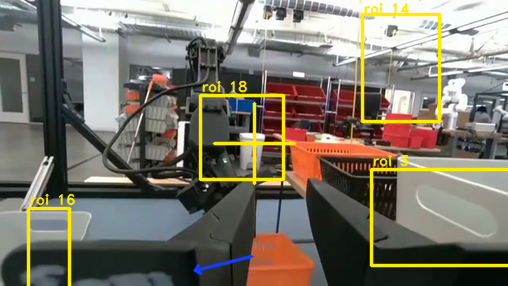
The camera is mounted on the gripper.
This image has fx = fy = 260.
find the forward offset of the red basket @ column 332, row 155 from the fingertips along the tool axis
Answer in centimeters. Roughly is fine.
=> Approximately 25 cm.
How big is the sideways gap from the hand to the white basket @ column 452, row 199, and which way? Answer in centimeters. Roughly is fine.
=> Close to 12 cm right.
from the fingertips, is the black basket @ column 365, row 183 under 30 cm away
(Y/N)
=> Y
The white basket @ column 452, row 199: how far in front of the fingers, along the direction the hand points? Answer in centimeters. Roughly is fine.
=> Approximately 5 cm.
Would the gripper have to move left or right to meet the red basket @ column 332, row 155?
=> Right, as far as I can tell.
